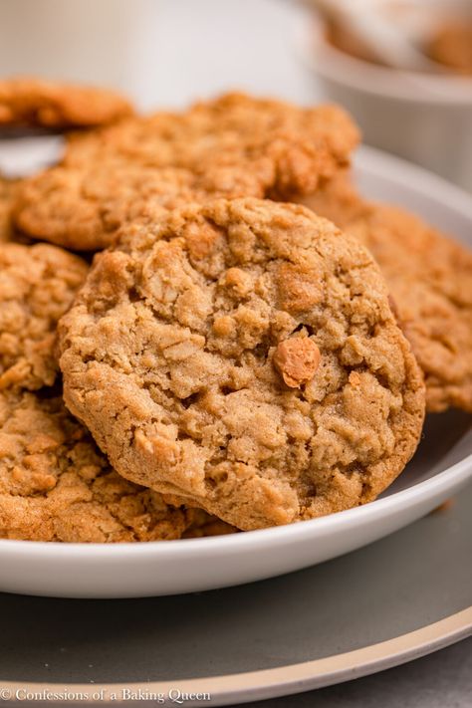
true width of the golden brown cookie at column 245, row 363 (cm): 7.7
sensor-to-golden brown cookie at column 245, row 363 distance (cm): 29.8
